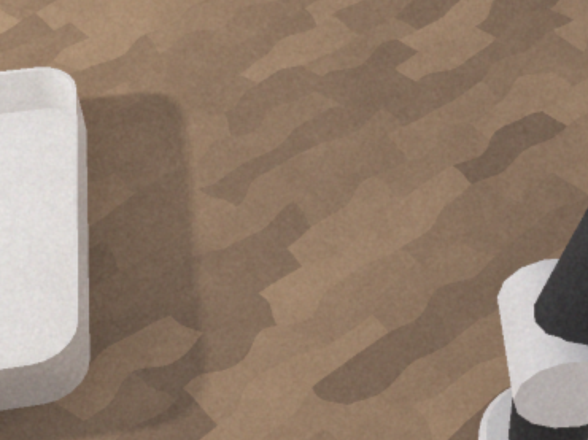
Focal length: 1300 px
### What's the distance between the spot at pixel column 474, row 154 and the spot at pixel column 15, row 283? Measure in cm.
34.4 centimetres

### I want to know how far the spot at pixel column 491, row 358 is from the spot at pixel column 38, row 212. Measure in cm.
34.5 centimetres

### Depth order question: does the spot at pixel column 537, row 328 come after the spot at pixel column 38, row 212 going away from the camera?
no

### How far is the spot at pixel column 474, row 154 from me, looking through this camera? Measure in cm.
97.7 centimetres

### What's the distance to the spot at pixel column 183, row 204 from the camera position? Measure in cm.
96.1 centimetres

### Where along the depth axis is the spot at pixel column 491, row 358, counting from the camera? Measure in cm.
85.5 centimetres

